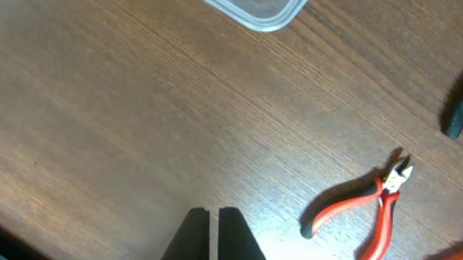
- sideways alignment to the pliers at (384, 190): 0.15 m to the right
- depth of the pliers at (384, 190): 0.35 m
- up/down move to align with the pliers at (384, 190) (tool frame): 0.16 m down
